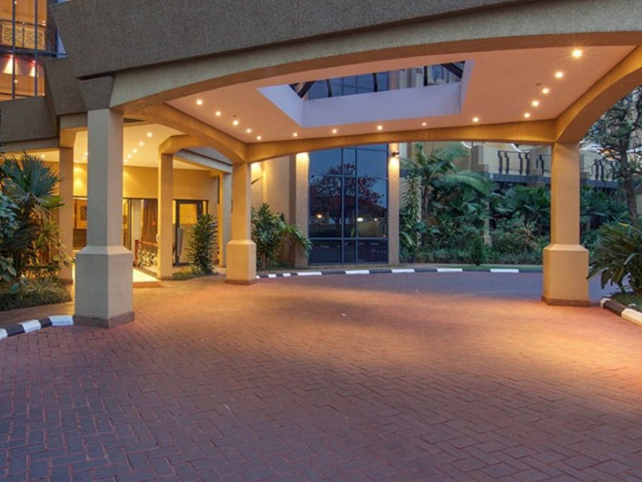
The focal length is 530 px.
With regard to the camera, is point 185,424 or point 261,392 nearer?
point 185,424

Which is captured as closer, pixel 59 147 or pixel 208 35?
pixel 208 35

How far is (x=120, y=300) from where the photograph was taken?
790 centimetres

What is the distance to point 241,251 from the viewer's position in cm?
1406

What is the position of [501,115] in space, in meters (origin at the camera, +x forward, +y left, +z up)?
(11.57, -3.44, 2.56)

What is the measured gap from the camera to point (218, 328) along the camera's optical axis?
796cm

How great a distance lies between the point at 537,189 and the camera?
1054 inches

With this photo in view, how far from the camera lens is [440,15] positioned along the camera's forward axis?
6.07 m

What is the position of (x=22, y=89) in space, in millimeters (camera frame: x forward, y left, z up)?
(18191, 11441, 5811)

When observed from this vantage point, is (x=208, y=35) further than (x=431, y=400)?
Yes

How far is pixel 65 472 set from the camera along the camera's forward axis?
10.8 feet

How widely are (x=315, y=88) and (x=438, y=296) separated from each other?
39.5ft

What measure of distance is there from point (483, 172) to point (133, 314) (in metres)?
22.3

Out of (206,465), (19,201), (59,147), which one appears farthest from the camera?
(59,147)

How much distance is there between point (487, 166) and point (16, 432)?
96.6ft

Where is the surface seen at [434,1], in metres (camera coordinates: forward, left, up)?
(5.98, -1.15, 2.59)

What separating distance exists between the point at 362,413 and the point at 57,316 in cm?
556

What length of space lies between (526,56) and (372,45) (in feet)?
8.28

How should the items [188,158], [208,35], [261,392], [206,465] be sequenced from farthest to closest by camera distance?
[188,158], [208,35], [261,392], [206,465]

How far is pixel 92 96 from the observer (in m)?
7.63

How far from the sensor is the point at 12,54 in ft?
58.9

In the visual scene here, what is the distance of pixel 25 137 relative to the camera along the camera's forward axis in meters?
11.3

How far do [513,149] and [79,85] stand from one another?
2842cm
